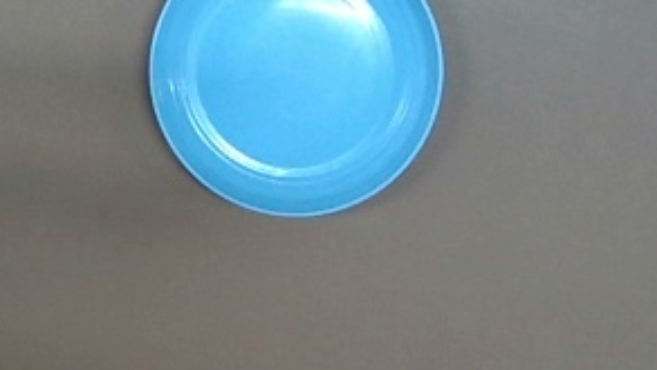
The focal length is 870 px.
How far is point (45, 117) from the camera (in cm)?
61.4
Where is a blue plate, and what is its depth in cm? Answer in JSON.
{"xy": [297, 57], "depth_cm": 60.1}
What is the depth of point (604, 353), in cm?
62.5
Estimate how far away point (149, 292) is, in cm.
62.7
